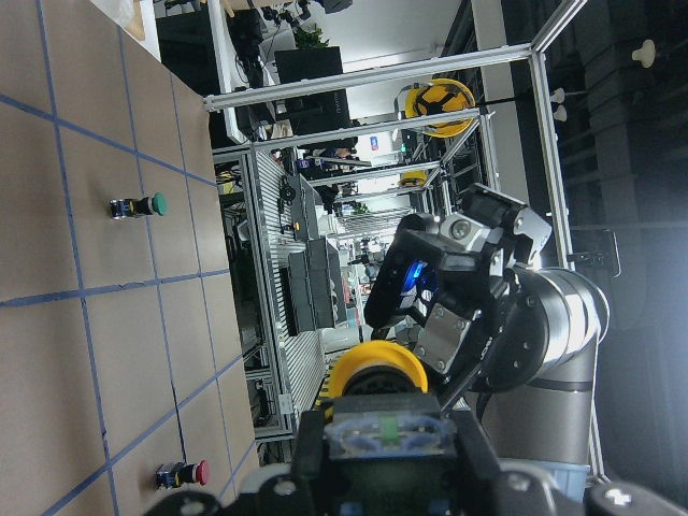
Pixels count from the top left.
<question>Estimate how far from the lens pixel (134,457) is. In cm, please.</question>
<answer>76.6 centimeters.</answer>
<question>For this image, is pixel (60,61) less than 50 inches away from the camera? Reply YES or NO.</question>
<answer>YES.</answer>
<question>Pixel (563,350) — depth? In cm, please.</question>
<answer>32.1 centimeters.</answer>
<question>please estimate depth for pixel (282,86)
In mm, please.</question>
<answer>1339 millimeters.</answer>
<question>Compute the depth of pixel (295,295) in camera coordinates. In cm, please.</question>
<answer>220.1 centimeters.</answer>
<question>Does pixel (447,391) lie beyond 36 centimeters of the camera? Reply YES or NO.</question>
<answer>NO.</answer>
